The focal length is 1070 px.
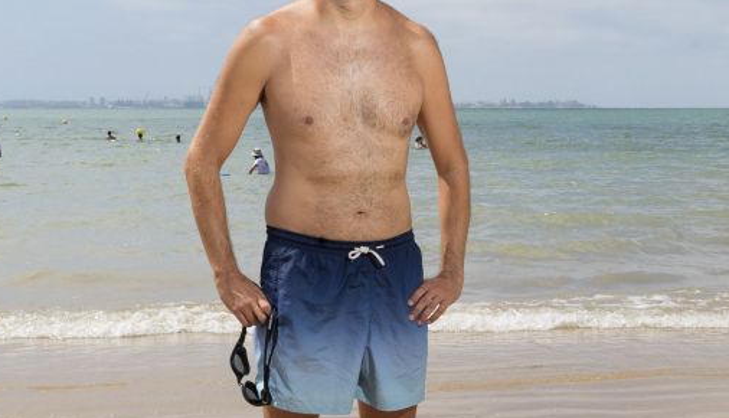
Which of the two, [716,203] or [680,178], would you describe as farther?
[680,178]

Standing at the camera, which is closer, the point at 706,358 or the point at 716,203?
the point at 706,358

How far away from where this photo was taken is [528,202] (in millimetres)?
21199

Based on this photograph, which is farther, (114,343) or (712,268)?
(712,268)

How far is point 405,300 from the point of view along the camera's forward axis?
9.71 feet

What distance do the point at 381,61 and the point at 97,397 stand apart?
453 centimetres

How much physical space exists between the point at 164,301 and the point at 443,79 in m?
7.96

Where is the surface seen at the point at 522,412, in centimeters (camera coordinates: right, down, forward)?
(92, 119, 613)

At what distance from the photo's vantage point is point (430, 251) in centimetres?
1444

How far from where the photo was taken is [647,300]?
10.5 m

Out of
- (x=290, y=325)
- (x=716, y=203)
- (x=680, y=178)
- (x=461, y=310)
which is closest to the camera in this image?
(x=290, y=325)

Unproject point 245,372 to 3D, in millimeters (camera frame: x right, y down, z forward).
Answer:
(-324, 447, 2898)

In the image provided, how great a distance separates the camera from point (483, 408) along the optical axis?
624cm

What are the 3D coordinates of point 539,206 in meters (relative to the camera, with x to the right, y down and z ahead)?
(3.32, -0.04, 20.13)

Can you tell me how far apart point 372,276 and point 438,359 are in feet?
16.4

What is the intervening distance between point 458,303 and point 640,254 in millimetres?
4755

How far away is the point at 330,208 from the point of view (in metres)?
2.91

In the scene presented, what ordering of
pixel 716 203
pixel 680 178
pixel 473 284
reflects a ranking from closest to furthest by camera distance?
pixel 473 284 < pixel 716 203 < pixel 680 178

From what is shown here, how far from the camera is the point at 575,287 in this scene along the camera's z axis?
11.4 m

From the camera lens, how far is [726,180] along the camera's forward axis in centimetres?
2693

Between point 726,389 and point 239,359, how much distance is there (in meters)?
4.63

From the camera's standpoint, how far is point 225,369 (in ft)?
24.8

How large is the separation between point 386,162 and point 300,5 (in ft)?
1.59
